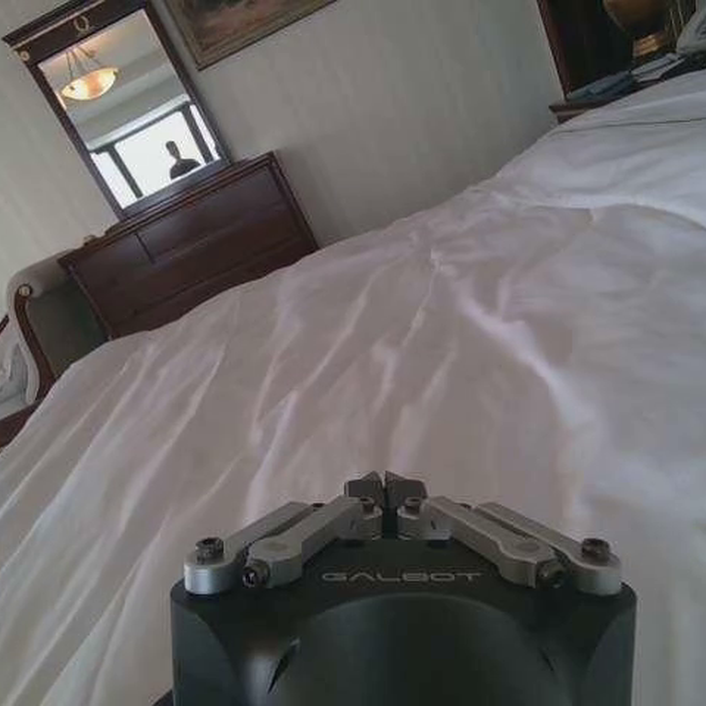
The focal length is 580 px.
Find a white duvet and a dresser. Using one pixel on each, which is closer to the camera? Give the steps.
White duvet: at (564, 344), depth ≈ 50.5 cm
Dresser: at (231, 228), depth ≈ 278.5 cm
Depths: 50.5 < 278.5
Answer: white duvet
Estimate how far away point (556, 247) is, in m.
0.729
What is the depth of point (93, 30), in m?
2.810
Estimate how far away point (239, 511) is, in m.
0.497
